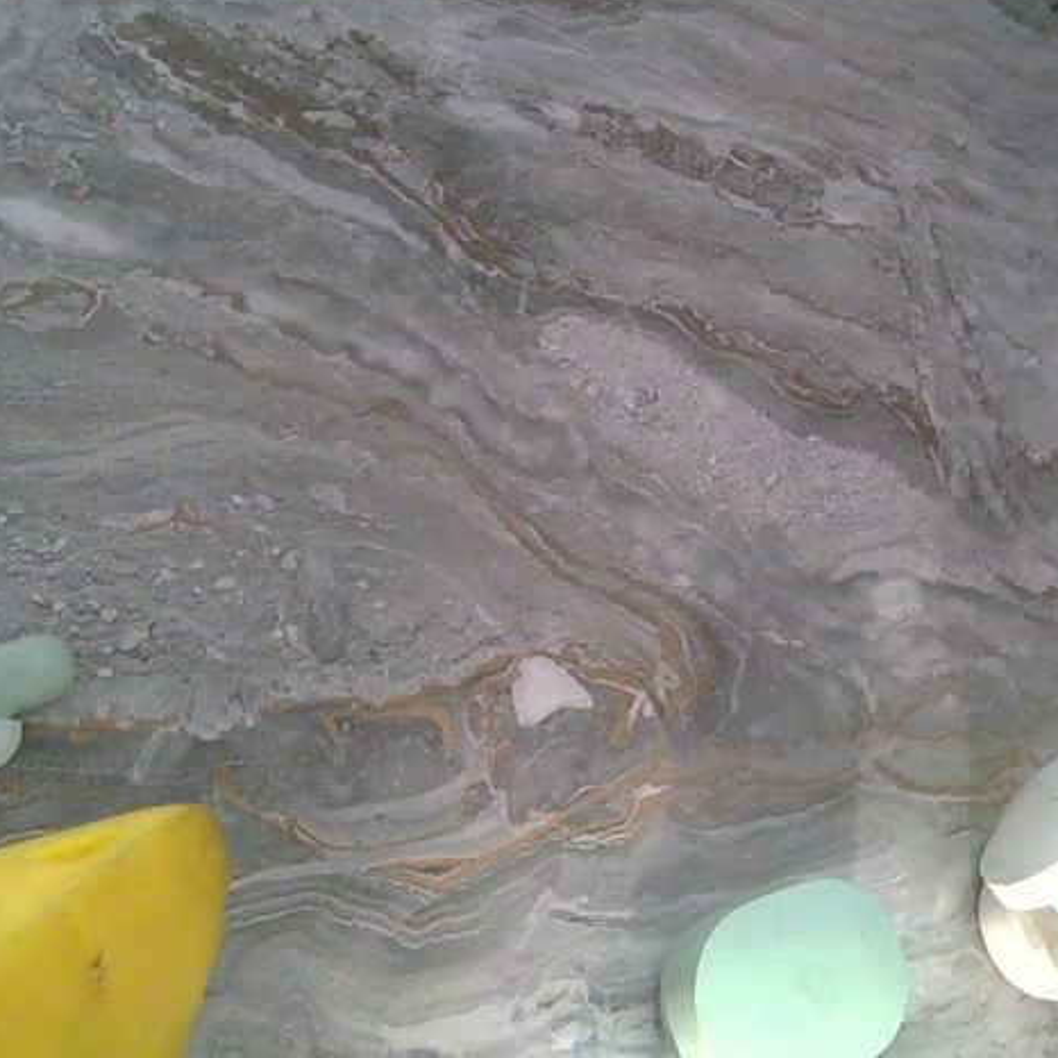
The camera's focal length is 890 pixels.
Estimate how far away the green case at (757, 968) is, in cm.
21.6
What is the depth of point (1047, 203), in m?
0.507
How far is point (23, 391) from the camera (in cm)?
21.0
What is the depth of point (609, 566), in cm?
26.0
